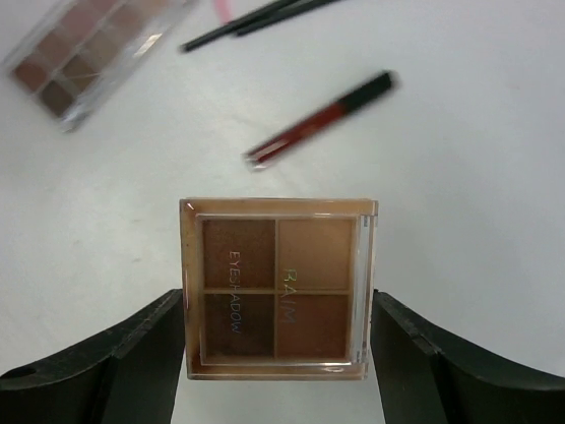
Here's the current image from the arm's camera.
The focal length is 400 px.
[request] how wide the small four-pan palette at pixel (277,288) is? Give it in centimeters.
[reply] 6.5 cm.
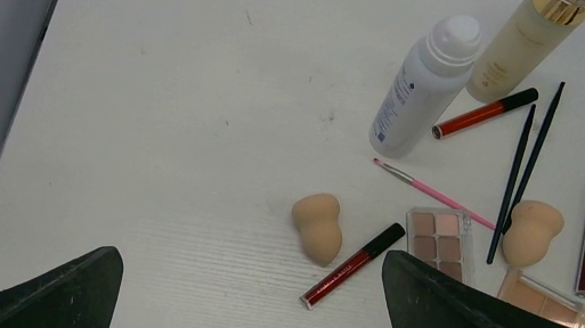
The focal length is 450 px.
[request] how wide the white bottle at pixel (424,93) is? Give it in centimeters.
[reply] 4.1 cm.
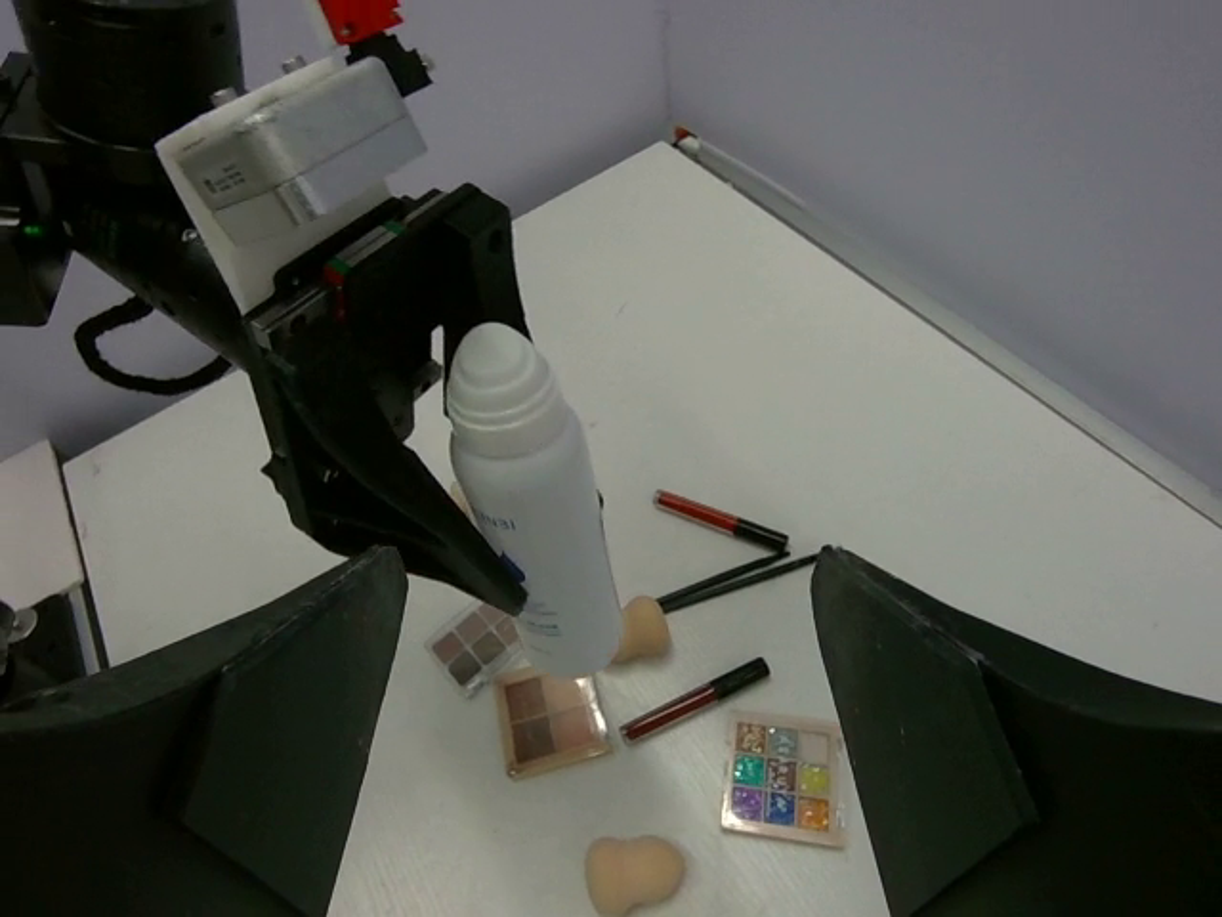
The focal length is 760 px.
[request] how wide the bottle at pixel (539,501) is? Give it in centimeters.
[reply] 4.2 cm.
